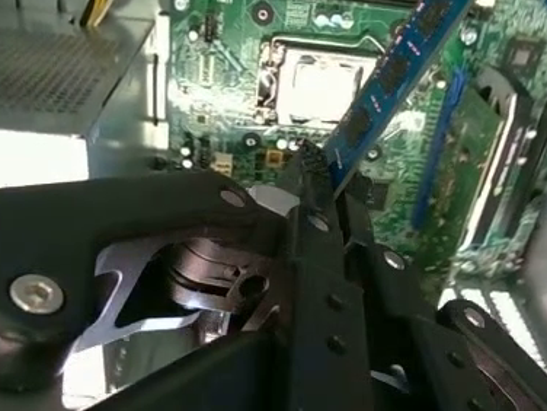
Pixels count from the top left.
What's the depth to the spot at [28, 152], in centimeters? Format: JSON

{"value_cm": 19.5}

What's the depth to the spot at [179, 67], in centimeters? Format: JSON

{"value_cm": 32.6}

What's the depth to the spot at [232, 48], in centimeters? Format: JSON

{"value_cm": 32.0}

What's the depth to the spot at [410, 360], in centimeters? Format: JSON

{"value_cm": 9.3}

